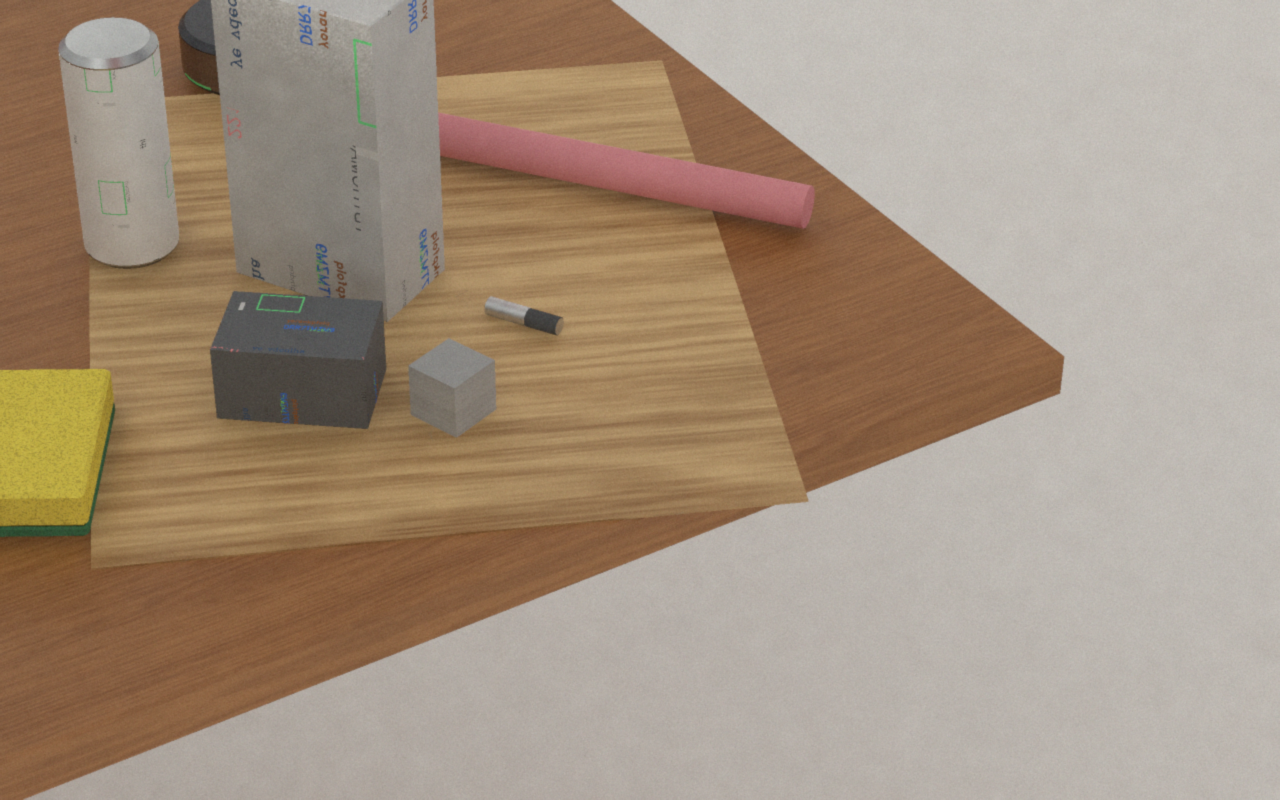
[request] How far off is the battery near (x=524, y=315) from whoever took this picture?
A: 0.77 m
B: 1.53 m
C: 0.39 m
D: 0.19 m
[reply] B
[request] Give me the depth of the can near (x=119, y=142).
A: 0.83 m
B: 2.83 m
C: 1.53 m
[reply] C
[request] Is the box near (x=299, y=359) set back farther from the camera than pixel (x=1019, y=490)?
A: No
B: Yes
[reply] A
[request] What's the camera depth reading for the cube near (x=452, y=387)?
A: 1.44 m
B: 2.88 m
[reply] A
[request] Answer this for the image: pixel (x=884, y=651) closer to the camera than pixel (x=684, y=526)?
A: Yes
B: No
[reply] B
[request] How distant is the can near (x=119, y=142) from the box near (x=299, y=359)?
A: 0.10 m
B: 0.64 m
C: 0.34 m
D: 0.18 m
[reply] D
